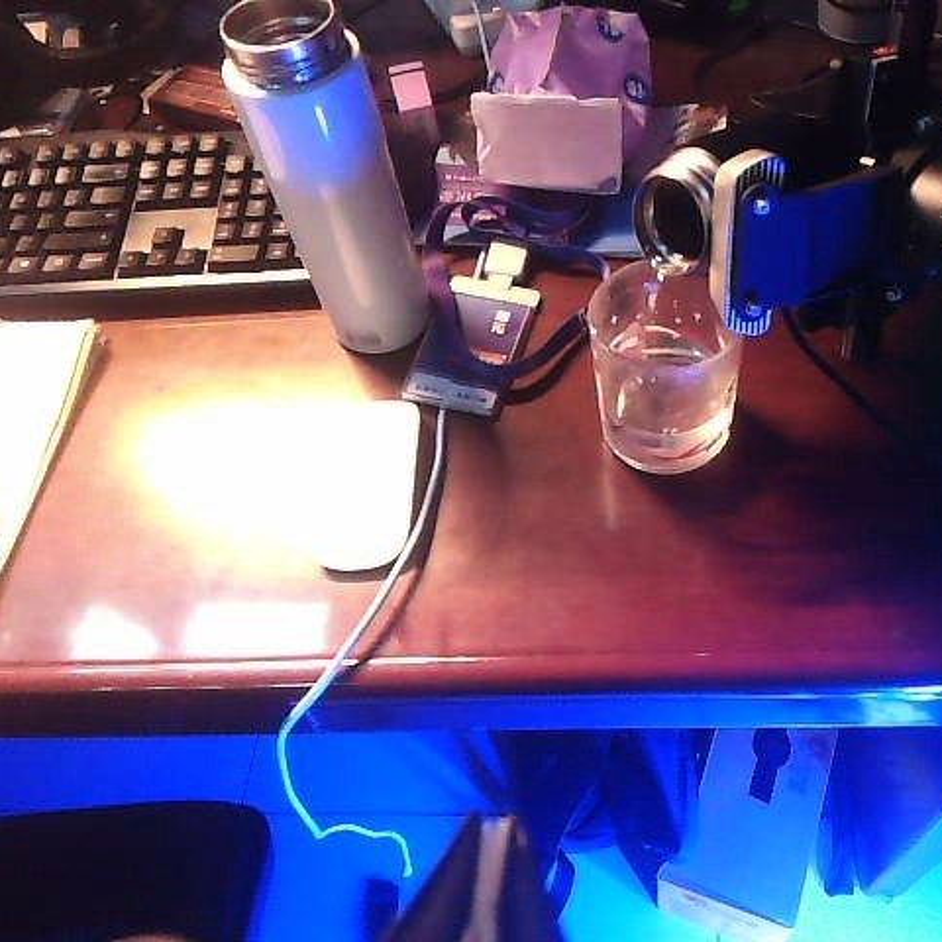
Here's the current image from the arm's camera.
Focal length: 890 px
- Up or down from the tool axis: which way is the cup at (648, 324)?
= down
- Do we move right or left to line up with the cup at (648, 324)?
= right
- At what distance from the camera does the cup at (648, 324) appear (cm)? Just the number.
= 49
